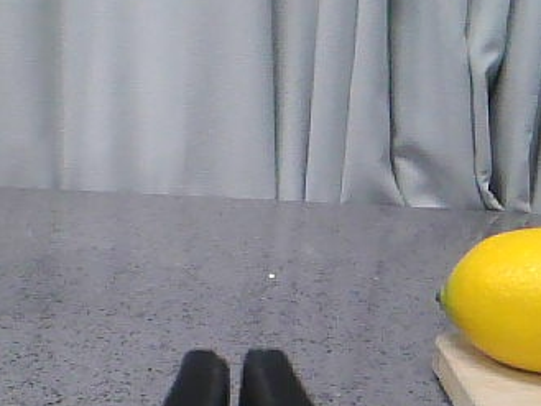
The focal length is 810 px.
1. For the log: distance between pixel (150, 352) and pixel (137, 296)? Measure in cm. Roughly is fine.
8cm or so.
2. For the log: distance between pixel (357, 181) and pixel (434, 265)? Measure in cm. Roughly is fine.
16cm or so.
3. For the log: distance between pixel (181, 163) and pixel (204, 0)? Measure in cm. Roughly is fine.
14cm or so.
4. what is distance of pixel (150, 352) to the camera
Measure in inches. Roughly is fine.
The depth is 16in.
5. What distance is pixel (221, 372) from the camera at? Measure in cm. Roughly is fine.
11cm from the camera.
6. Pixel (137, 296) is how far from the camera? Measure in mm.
Roughly 485mm.
